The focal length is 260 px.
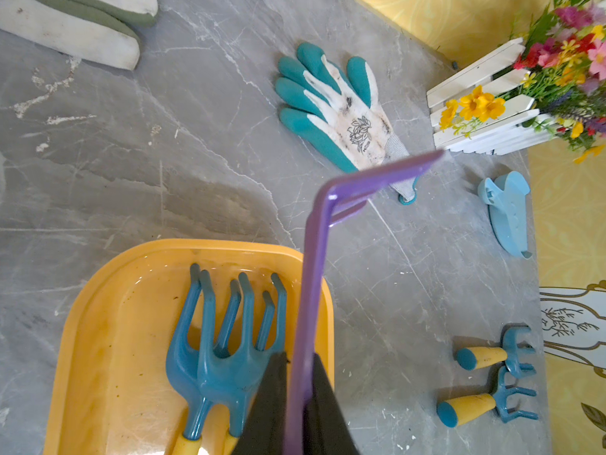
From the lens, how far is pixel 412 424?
0.323 metres

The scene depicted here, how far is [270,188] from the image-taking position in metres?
0.262

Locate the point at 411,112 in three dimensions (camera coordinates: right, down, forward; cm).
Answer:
(16.2, -16.1, 39.3)

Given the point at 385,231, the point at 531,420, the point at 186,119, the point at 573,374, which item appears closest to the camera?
the point at 186,119

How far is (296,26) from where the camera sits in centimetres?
30.1

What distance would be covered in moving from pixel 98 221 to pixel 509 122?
446 mm

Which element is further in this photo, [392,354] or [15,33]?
[392,354]

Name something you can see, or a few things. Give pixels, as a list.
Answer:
- storage box [97,317]
- rake [312,277]

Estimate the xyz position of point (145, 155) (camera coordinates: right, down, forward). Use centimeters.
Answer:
(-13.1, -5.6, 20.8)

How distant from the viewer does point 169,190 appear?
0.702ft

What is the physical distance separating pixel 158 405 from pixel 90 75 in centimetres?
24.5

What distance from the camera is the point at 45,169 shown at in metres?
0.174

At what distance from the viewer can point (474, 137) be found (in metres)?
0.368

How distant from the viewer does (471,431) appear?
1.234ft

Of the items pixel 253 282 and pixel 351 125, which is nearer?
pixel 253 282

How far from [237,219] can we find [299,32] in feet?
0.738

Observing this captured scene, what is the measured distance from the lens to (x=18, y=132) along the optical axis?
16.9 cm

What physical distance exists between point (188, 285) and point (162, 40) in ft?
0.671
